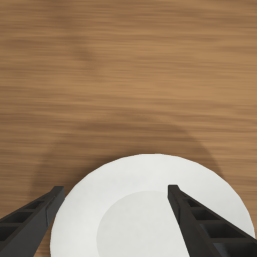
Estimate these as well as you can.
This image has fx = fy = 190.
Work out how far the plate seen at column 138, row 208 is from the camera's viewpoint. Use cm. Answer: 22.8 centimeters
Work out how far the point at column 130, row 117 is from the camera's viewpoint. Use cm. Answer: 21.9 centimeters
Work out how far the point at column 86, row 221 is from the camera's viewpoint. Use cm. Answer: 22.7 centimeters
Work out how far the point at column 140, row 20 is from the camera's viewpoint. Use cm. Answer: 20.5 centimeters
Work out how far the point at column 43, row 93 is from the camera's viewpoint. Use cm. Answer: 21.8 centimeters
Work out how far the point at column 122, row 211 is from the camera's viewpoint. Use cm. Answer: 22.9 centimeters
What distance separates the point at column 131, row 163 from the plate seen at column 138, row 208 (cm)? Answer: 6.3 centimeters
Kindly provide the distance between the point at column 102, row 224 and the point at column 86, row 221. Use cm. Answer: 1.9 centimeters
